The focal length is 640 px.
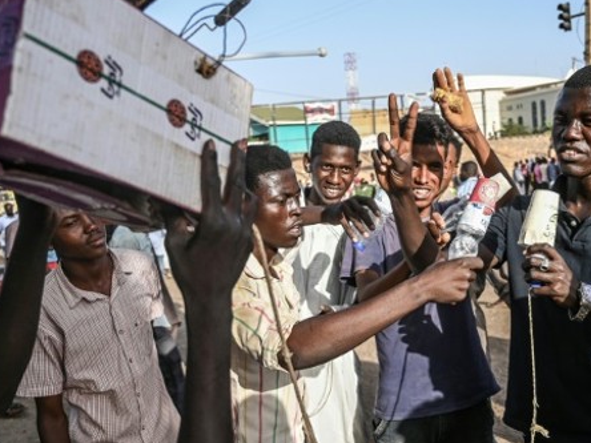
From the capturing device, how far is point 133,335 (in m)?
2.71

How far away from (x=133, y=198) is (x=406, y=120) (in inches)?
67.4

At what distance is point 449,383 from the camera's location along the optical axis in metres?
2.92

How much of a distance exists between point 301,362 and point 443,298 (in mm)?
538

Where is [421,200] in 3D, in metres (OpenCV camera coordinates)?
(0.67, -0.11, 3.39)

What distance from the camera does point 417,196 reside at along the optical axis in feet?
11.1

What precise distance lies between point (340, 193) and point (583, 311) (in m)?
2.17

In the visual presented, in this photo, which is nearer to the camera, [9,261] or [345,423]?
[9,261]

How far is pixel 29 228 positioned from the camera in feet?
5.03

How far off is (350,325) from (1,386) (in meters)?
1.05

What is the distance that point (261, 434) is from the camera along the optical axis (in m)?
2.44

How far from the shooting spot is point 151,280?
310 cm

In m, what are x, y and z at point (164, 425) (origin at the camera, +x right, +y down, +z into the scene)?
(-0.55, 0.86, 2.69)

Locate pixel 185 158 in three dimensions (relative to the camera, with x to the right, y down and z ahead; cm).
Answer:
(-20, -11, 116)

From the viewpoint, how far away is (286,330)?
227 cm

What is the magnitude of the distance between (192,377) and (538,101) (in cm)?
6042

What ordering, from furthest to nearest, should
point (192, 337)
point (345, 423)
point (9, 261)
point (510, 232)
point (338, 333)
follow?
point (345, 423) → point (510, 232) → point (338, 333) → point (9, 261) → point (192, 337)

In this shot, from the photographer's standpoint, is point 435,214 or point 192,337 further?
point 435,214

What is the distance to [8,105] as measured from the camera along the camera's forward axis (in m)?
0.90

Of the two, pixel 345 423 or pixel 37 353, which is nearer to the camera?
pixel 37 353

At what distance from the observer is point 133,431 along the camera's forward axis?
2.56 meters

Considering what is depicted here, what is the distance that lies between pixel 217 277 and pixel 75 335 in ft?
5.44

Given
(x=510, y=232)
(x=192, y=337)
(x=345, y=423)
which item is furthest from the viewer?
(x=345, y=423)
